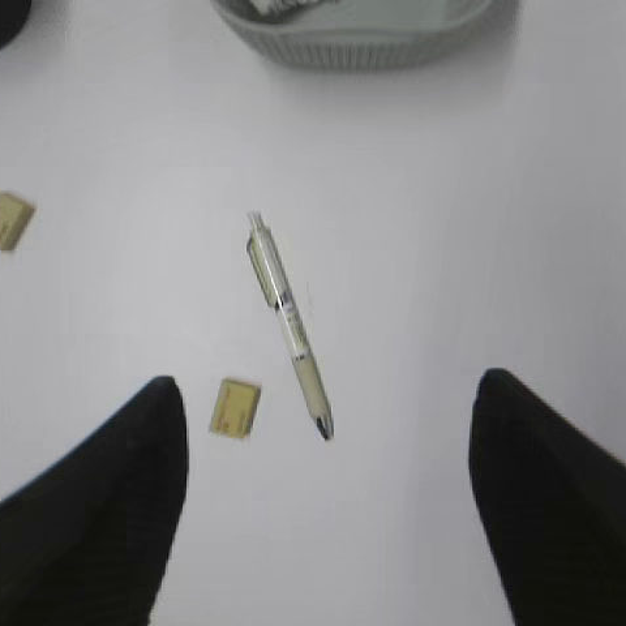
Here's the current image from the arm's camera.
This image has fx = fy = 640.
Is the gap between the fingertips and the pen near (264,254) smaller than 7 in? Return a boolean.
False
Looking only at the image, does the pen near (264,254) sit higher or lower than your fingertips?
Higher
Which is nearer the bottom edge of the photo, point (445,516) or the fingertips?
Point (445,516)
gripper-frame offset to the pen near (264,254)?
1.4 in left / 2.6 in down / 10.1 in forward
